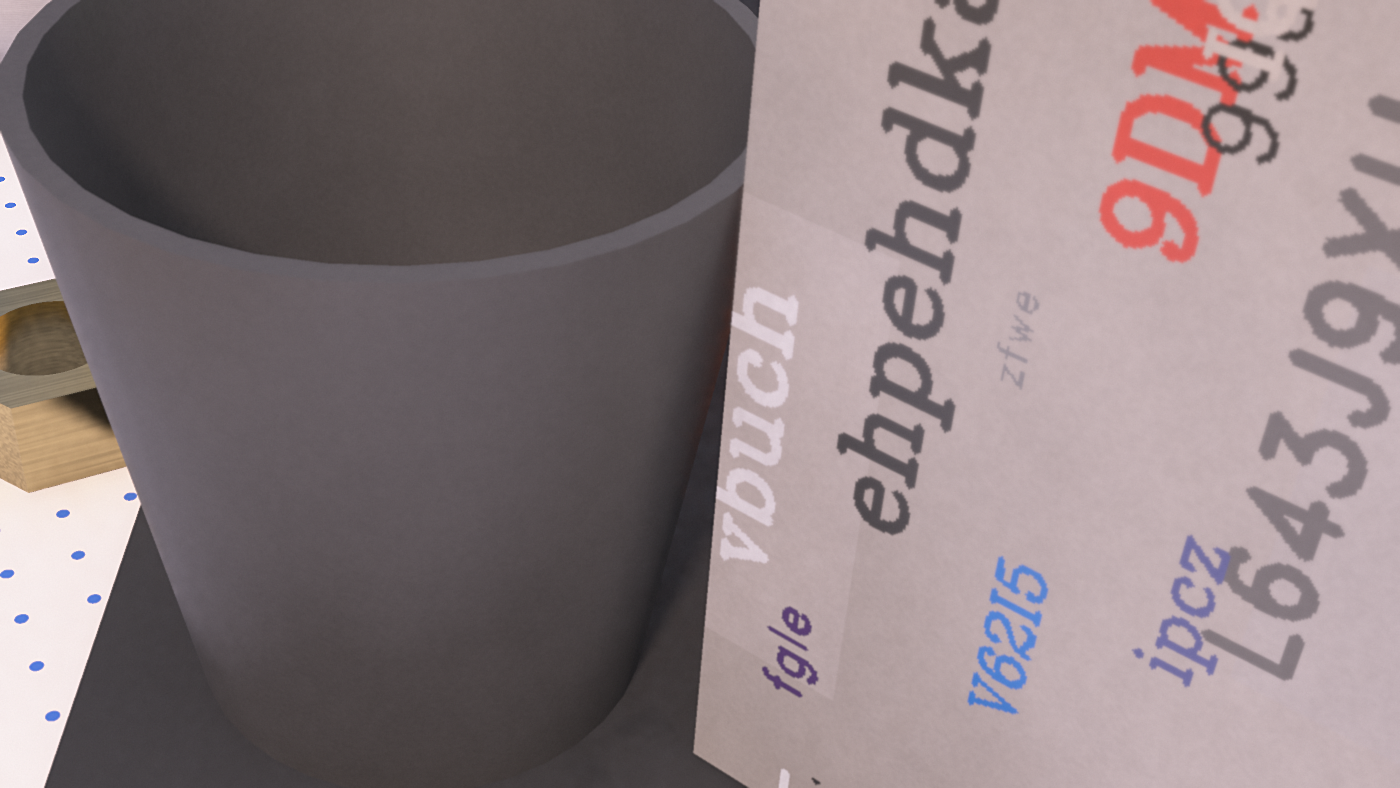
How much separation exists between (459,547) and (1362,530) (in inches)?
3.81

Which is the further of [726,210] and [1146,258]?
[726,210]

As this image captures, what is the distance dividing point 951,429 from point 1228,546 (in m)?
0.03

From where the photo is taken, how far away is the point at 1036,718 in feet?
0.68

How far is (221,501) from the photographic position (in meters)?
0.21

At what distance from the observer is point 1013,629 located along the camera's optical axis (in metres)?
0.20

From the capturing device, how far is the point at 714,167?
23.8 cm

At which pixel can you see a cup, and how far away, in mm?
[398, 423], 194 mm

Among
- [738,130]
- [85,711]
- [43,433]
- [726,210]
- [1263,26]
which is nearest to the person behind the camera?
[1263,26]

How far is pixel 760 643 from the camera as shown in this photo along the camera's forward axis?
233 mm

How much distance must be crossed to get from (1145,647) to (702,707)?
72 millimetres

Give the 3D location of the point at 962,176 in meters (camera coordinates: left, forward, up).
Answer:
(-0.026, 0.180, 0.021)

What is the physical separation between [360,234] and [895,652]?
103 millimetres

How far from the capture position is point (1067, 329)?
18.1 cm

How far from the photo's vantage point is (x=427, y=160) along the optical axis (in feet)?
0.87

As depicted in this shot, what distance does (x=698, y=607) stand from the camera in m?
0.28

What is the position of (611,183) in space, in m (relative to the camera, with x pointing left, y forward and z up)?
(0.012, 0.258, 0.029)
